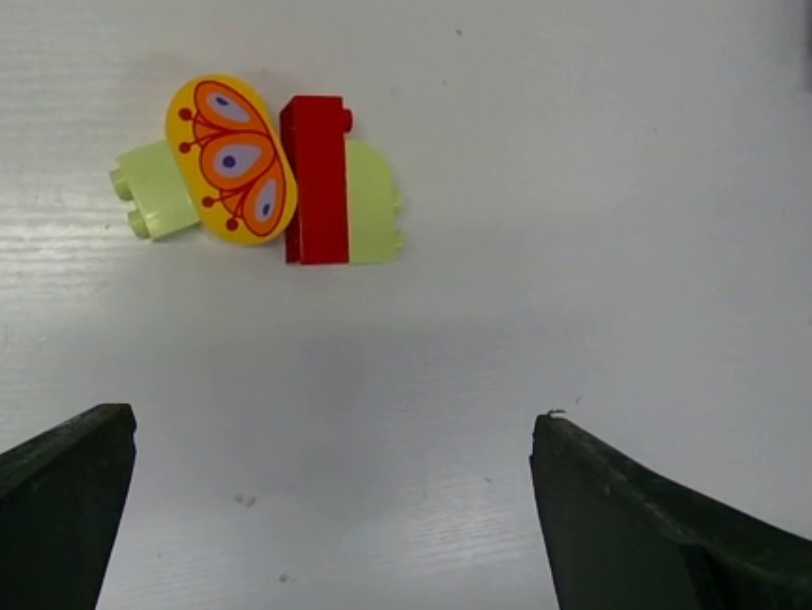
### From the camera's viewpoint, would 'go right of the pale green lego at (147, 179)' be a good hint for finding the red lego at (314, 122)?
yes

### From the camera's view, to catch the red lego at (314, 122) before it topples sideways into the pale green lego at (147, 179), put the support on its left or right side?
left

